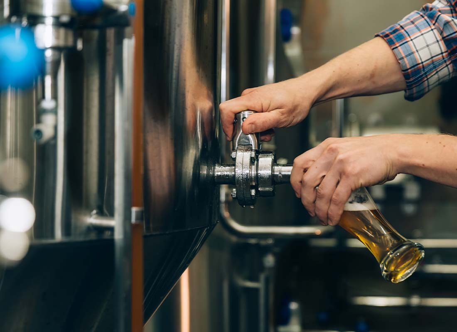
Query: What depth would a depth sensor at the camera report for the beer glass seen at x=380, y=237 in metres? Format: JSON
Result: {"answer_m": 0.809}
